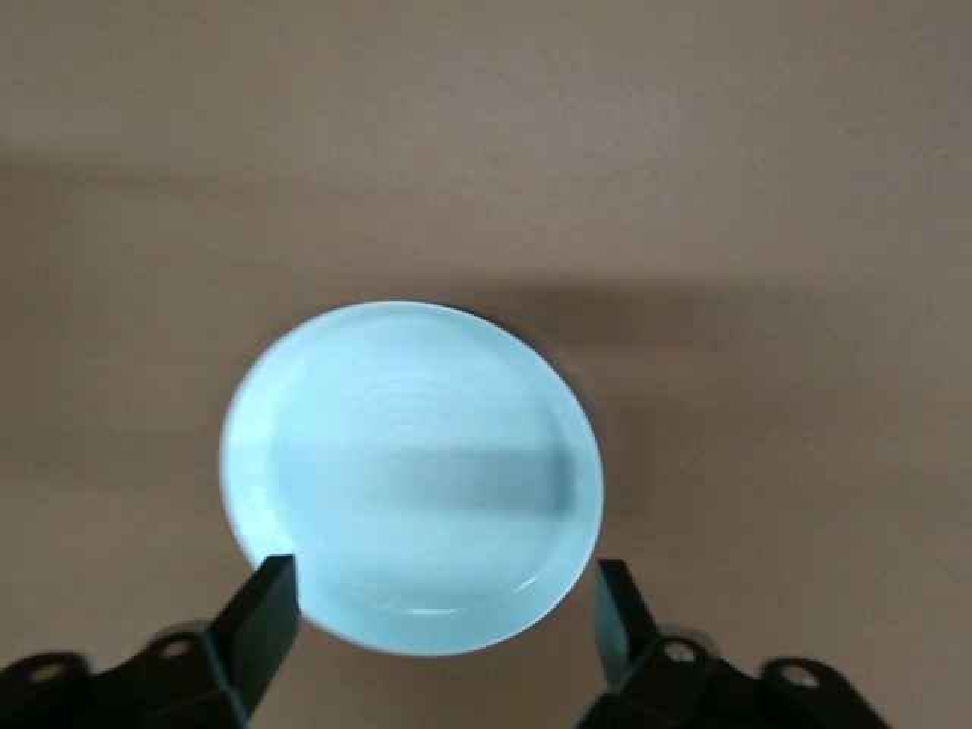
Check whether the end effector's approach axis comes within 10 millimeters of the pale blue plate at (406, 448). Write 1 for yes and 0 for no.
0
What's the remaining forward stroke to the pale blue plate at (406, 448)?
approx. 13 centimeters
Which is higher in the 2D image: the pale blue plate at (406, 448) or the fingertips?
the pale blue plate at (406, 448)
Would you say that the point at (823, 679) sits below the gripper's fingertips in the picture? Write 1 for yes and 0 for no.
1
